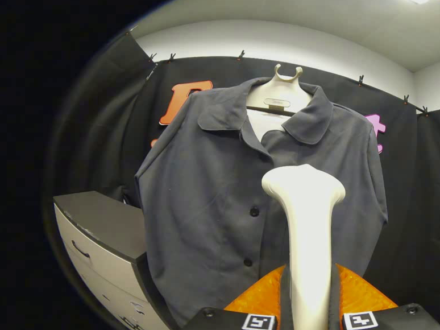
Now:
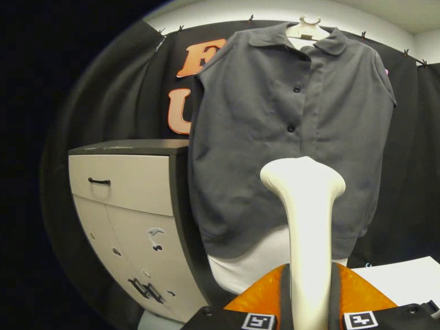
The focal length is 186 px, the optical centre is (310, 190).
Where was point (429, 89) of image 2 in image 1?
[429, 144]
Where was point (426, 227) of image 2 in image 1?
[416, 294]
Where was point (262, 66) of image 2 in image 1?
[210, 170]
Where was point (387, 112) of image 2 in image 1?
[373, 226]
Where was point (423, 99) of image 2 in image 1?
[421, 158]
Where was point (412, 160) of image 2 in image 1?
[406, 226]
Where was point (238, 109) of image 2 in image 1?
[185, 228]
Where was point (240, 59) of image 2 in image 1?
[185, 152]
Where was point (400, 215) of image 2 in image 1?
[389, 282]
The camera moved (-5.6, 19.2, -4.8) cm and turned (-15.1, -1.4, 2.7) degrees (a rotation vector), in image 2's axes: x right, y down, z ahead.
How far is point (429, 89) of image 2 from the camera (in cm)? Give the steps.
Same point in image 1: (429, 144)
Lens distortion: too large to triangulate
Depth ≈ 94.7 cm
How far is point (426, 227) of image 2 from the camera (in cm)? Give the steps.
Same point in image 1: (416, 294)
Lens distortion: too large to triangulate
Depth ≈ 108.8 cm
